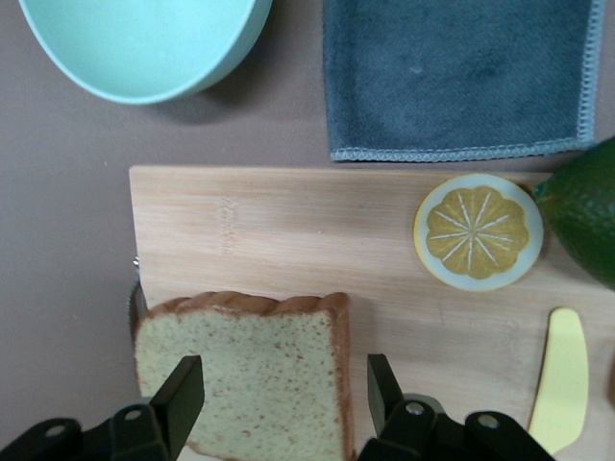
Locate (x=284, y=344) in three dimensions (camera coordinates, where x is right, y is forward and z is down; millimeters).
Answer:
(-14, 211, 64)

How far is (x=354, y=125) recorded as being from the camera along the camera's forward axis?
0.19 meters

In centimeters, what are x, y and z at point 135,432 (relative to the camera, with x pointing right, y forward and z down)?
(-4.8, 10.0, 5.5)

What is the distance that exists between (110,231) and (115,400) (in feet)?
0.47

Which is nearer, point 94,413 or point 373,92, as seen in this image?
point 373,92

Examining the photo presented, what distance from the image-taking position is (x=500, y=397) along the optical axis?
198 mm

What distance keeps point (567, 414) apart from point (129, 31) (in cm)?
31.3

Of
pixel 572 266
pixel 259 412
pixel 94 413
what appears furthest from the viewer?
pixel 94 413

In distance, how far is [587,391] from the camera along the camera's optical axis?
0.18 m

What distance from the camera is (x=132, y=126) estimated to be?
240mm

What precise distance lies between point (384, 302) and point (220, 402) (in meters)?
0.12

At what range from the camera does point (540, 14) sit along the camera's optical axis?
0.536ft

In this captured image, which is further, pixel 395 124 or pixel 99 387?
pixel 99 387

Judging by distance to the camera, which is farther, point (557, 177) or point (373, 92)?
point (373, 92)

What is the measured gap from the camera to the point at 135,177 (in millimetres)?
233

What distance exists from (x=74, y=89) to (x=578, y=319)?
32.6 cm

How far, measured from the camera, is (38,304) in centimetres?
30.0

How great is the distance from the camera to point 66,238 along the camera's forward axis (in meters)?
0.28

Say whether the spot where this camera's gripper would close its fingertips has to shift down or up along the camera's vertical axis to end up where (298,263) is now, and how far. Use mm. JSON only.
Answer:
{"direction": "up", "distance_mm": 41}

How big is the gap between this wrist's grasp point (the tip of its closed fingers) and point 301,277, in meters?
0.06

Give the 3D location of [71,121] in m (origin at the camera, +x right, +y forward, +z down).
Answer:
(-0.163, 0.252, -0.076)

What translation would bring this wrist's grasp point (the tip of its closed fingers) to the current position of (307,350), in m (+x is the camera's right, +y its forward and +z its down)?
(0.009, 0.043, 0.006)

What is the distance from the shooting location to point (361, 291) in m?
0.21

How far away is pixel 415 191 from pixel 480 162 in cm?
3.6

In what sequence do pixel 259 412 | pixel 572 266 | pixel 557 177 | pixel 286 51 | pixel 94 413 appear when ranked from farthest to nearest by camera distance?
1. pixel 94 413
2. pixel 259 412
3. pixel 286 51
4. pixel 572 266
5. pixel 557 177

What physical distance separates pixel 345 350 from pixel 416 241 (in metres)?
0.07

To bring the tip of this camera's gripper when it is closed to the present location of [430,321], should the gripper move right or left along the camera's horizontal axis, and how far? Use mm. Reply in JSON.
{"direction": "right", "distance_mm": 76}
